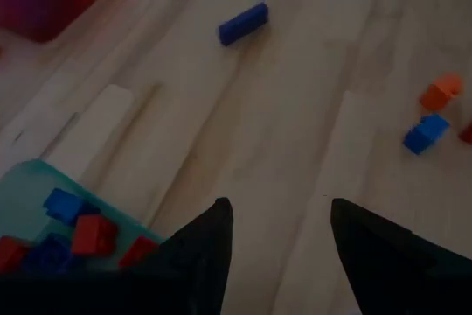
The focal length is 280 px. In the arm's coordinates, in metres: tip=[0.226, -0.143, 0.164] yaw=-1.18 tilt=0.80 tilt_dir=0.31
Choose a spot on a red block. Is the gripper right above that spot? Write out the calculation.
Red block: at (96, 230)
Spot straight below the gripper: (254, 260)
Gap right in the picture ≈ -0.136 m
Gap up in the picture ≈ 0.019 m
Picture right, in the arm's axes = (cos(yaw), sin(yaw)) = (cos(-1.18), sin(-1.18)) = (0.381, -0.925)
Picture up, in the arm's axes = (-sin(yaw), cos(yaw)) = (0.925, 0.381)
Move = gap right * picture right + gap up * picture up = -0.136 * (0.381, -0.925) + 0.019 * (0.925, 0.381) = (-0.034, 0.133) m
Target = tip + move = (0.226, -0.143) + (-0.034, 0.133) = (0.192, -0.010) m
Distance to move = sqrt((-0.034)^2 + 0.133^2) = 0.137 m
Lined up (within 0.02 m)? 0.137 >= 0.02, so no
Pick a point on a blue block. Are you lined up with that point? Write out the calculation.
Blue block: at (65, 205)
Spot straight below the gripper: (254, 260)
Gap right in the picture ≈ -0.168 m
Gap up in the picture ≈ 0.041 m
Picture right, in the arm's axes = (cos(yaw), sin(yaw)) = (cos(-1.18), sin(-1.18)) = (0.381, -0.925)
Picture up, in the arm's axes = (-sin(yaw), cos(yaw)) = (0.925, 0.381)
Move = gap right * picture right + gap up * picture up = -0.168 * (0.381, -0.925) + 0.041 * (0.925, 0.381) = (-0.026, 0.171) m
Target = tip + move = (0.226, -0.143) + (-0.026, 0.171) = (0.200, 0.028) m
Distance to move = sqrt((-0.026)^2 + 0.171^2) = 0.173 m
Lined up (within 0.02 m)? 0.173 >= 0.02, so no
